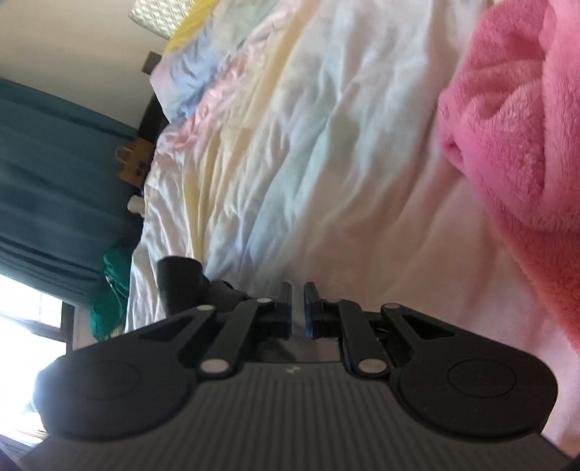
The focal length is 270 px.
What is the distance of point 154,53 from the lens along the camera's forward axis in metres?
1.046

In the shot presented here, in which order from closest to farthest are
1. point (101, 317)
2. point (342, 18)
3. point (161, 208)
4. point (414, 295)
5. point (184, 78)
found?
point (414, 295)
point (342, 18)
point (161, 208)
point (184, 78)
point (101, 317)

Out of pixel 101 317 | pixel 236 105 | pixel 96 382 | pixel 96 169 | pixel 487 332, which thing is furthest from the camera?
pixel 96 169

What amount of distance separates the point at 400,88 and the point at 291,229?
0.134 metres

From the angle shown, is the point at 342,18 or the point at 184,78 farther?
the point at 184,78

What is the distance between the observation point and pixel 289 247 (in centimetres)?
20.5

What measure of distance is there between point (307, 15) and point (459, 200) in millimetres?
353

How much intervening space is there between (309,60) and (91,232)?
1.673 metres

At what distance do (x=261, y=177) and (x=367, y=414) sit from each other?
269 millimetres

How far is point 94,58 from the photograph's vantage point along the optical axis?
3.203ft

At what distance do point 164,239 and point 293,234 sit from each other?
15.39 inches

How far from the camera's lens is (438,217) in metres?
0.124

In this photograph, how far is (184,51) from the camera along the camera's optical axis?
25.81 inches

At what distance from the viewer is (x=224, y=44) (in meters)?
0.554

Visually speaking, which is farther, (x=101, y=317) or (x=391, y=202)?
(x=101, y=317)

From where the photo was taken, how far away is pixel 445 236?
0.391ft

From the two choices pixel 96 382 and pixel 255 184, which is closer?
pixel 96 382

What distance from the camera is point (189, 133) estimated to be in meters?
0.590

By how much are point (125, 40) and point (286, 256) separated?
1.470 metres

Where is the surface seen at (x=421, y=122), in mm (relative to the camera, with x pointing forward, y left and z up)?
(143, -77, 64)

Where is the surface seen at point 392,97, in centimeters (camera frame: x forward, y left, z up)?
(16.4, -6.8, 9.0)

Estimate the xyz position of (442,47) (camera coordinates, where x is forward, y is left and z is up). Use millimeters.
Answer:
(139, -105, 128)

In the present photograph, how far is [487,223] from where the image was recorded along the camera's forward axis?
0.340 ft
